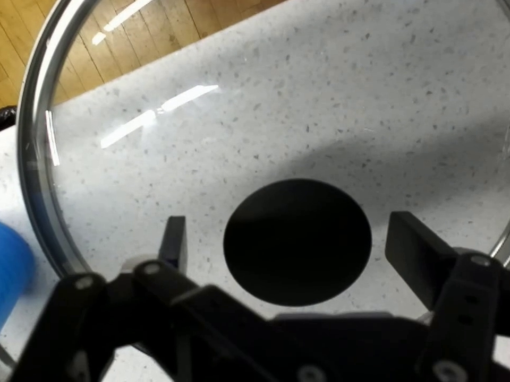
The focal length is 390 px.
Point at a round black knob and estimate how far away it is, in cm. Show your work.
Position in the image: (297, 242)
Edge pixels: (223, 242), (371, 242)
Size in pixels = 371 − 223 = 148 px
Physical size ≈ 5.7 cm
Depth = focal length × physical size / size in pixels = 390 × 5.7 / 148 = 15.0 cm
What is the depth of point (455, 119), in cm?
19.5
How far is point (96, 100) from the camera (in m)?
0.202
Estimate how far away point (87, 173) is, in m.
0.219
